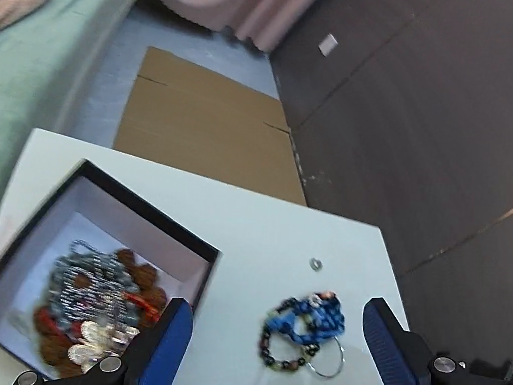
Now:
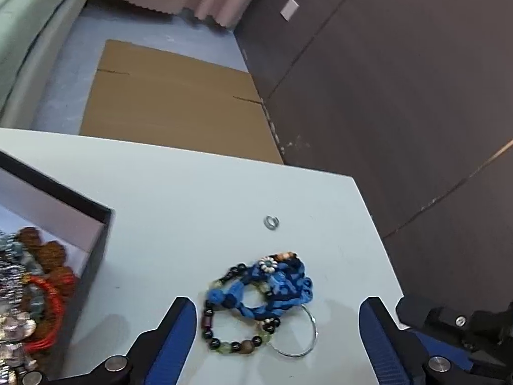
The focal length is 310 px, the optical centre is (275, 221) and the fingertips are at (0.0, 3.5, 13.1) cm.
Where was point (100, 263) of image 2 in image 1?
[202, 294]
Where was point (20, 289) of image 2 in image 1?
[120, 305]
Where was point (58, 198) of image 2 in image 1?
[164, 230]
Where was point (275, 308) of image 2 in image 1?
[318, 337]
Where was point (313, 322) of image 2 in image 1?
[341, 351]
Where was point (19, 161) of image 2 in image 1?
[133, 193]
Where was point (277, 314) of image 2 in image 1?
[318, 342]
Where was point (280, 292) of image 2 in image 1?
[322, 324]
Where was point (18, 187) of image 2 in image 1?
[118, 211]
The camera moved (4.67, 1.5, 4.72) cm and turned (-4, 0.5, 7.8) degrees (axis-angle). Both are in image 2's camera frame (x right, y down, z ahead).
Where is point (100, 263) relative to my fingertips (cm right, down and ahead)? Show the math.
Same point in image 1: (202, 294)
Lens distortion: too large to triangulate
Depth ≈ 16.9 cm
Right of the camera ≈ -10.8 cm
Down from the camera ≈ 2.6 cm
From the fingertips = (right, down, depth) - fingertips = (-10.8, 2.6, 16.9) - (0.0, 3.5, 13.1) = (-10.8, -0.9, 3.8) cm
Between the fingers? no
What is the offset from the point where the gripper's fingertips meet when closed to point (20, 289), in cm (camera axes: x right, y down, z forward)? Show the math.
Same point in image 1: (120, 305)
Lens distortion: too large to triangulate
Depth ≈ 11.7 cm
Right of the camera ≈ -13.2 cm
Down from the camera ≈ 3.6 cm
From the fingertips = (right, down, depth) - fingertips = (-13.2, 3.6, 11.7) - (0.0, 3.5, 13.1) = (-13.2, 0.1, -1.4) cm
Between the fingers? no
